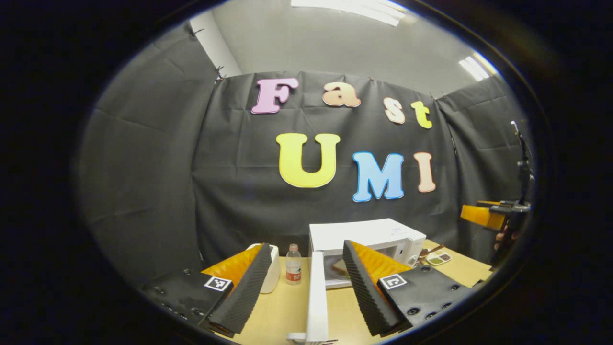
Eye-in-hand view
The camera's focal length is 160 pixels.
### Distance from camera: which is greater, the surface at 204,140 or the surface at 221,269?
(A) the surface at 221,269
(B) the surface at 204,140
B

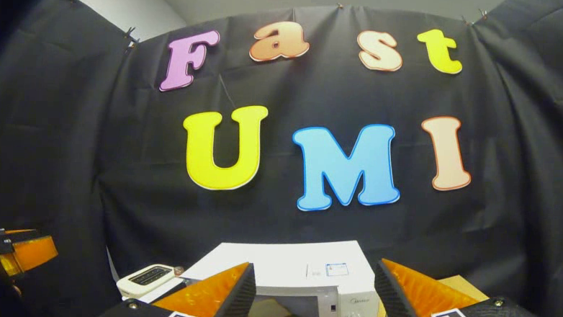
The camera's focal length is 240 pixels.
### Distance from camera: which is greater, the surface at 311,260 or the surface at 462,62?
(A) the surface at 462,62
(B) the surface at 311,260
A

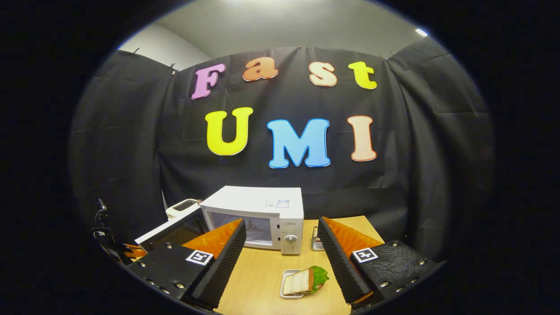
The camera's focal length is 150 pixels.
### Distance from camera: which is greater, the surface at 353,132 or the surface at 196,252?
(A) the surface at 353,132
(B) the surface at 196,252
A

